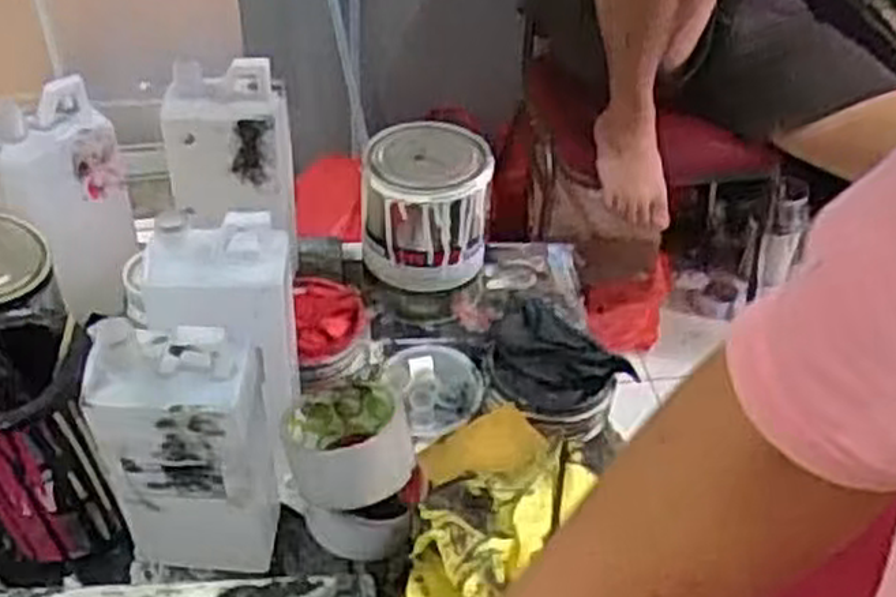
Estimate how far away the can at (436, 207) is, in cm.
88.4
